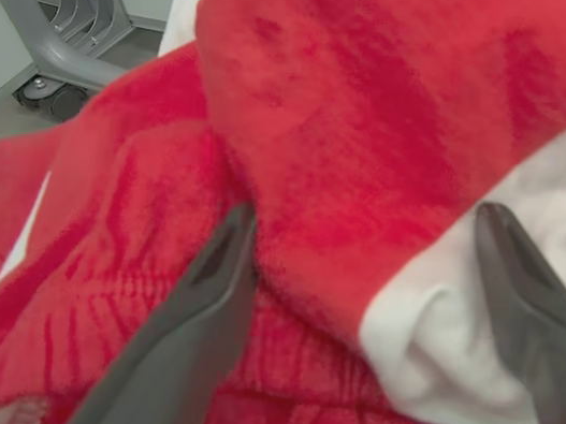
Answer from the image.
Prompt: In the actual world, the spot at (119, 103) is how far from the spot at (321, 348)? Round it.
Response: 8 cm or so.

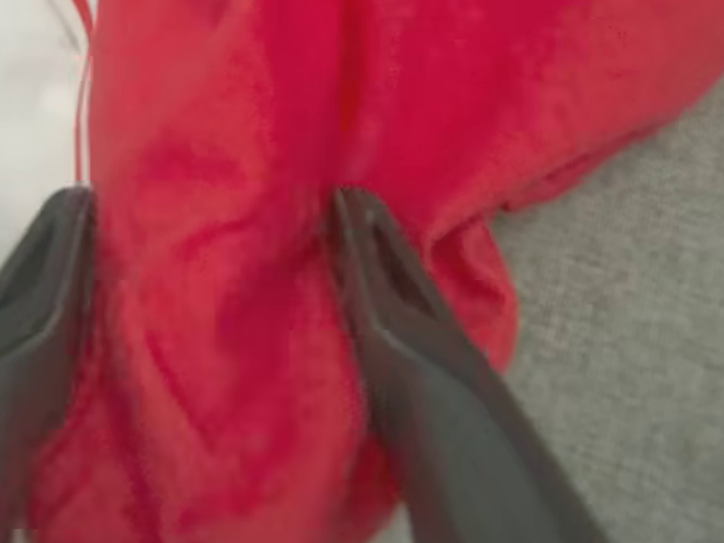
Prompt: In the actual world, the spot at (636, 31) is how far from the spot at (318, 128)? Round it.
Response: 4 cm or so.

